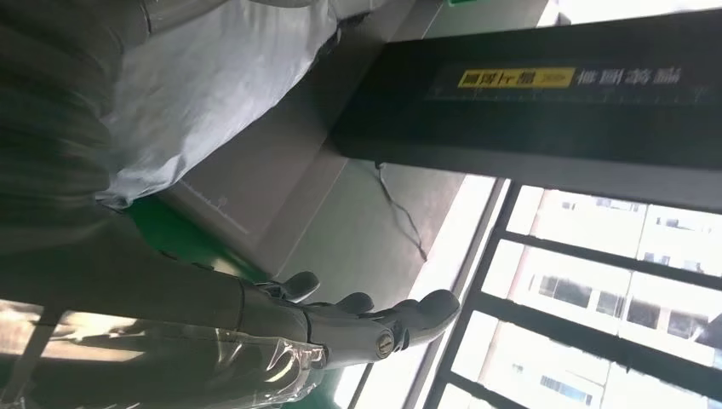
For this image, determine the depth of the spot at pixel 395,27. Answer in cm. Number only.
40.0
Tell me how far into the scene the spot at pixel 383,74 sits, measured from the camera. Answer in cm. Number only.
36.3
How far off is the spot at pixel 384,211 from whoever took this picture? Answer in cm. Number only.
50.4
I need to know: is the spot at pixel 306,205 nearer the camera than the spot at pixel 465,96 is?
no
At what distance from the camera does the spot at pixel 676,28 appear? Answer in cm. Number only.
25.5
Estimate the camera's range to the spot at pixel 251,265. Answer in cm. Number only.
32.0
